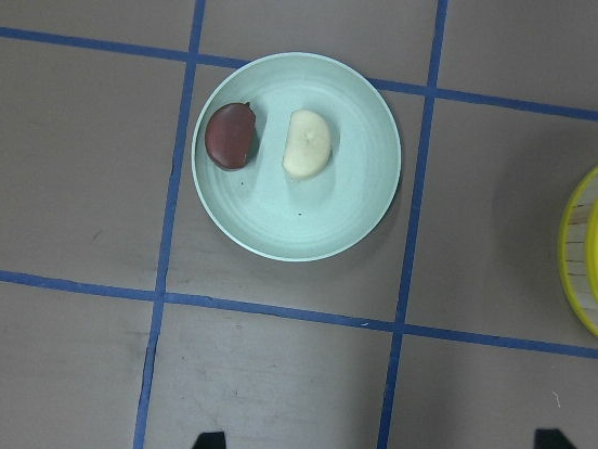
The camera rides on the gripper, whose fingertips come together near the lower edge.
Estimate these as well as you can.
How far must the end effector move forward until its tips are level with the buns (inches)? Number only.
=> 12.6
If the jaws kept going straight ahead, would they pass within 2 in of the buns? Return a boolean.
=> false
